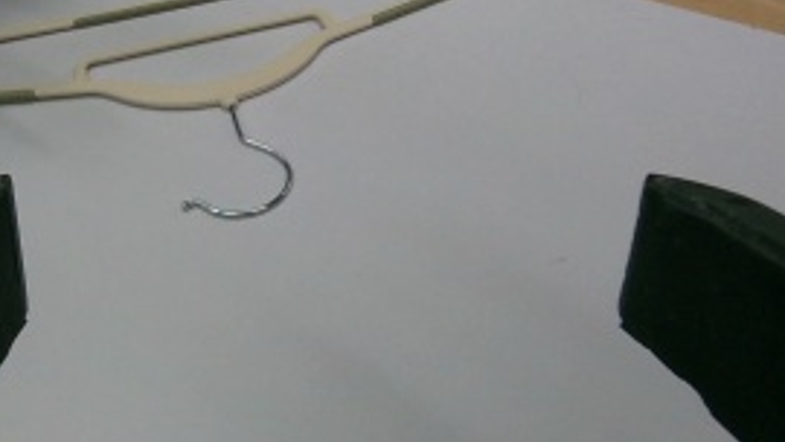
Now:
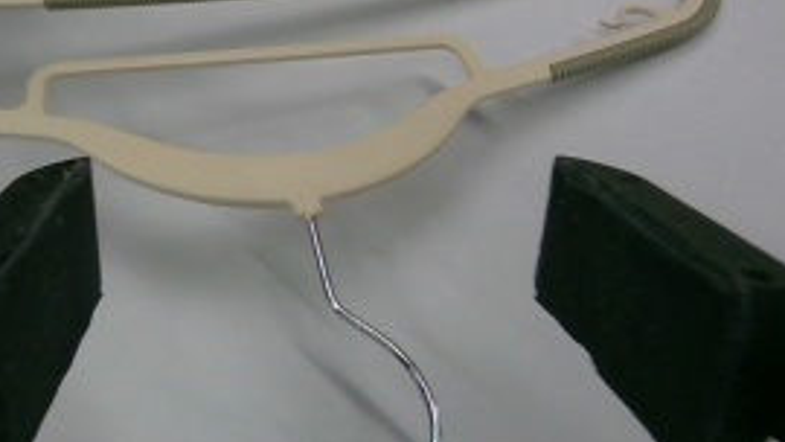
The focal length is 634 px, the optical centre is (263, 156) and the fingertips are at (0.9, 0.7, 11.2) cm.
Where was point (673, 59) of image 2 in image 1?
[454, 2]
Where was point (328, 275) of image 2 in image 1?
[241, 130]
